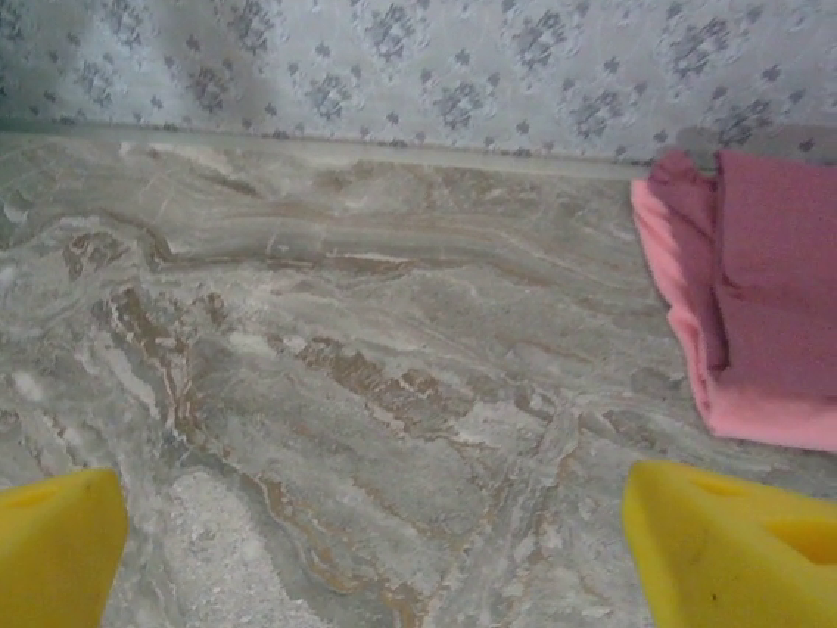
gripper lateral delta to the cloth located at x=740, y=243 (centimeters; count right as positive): +24.8
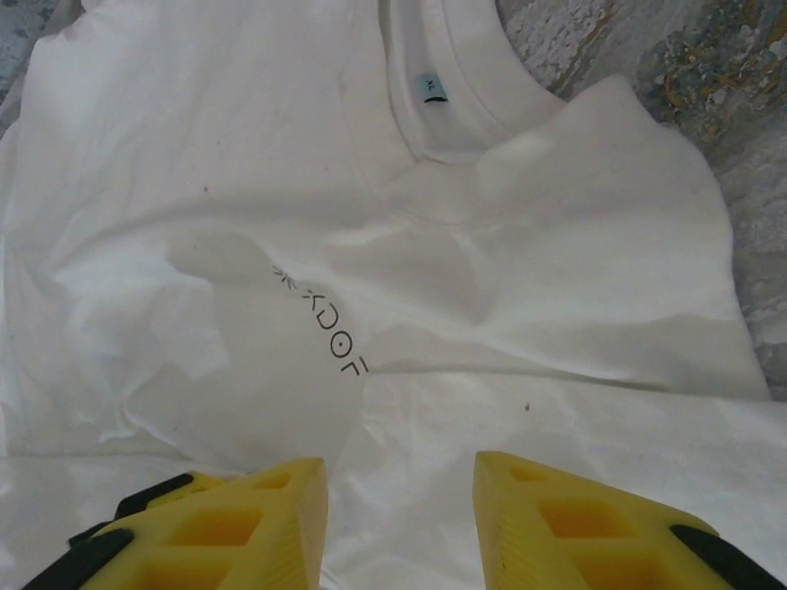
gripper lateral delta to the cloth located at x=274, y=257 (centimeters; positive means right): -6.9
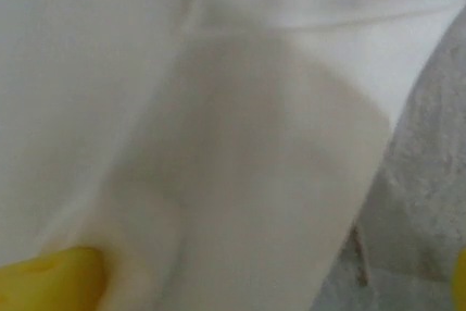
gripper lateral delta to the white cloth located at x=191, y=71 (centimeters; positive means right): -2.0
